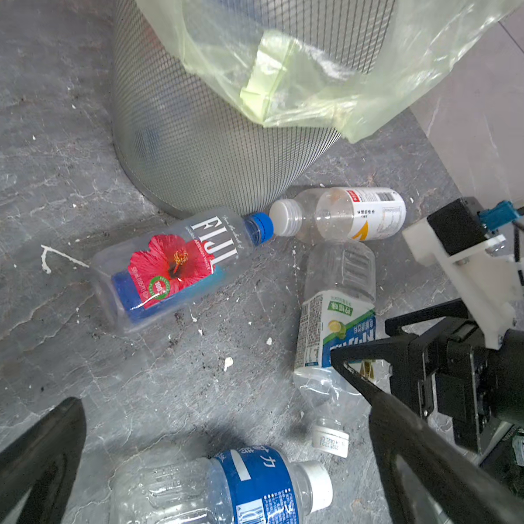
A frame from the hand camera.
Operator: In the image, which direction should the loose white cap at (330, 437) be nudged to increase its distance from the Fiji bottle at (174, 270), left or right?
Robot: right
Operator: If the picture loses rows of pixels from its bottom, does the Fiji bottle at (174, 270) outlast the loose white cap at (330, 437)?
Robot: yes
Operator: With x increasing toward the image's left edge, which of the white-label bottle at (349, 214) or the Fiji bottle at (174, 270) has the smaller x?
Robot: the white-label bottle
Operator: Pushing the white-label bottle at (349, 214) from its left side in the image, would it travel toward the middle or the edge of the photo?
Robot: the edge
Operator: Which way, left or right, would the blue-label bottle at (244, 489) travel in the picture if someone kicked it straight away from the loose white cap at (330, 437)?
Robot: left
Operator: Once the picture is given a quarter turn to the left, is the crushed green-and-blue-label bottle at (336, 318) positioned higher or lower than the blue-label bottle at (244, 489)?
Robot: higher
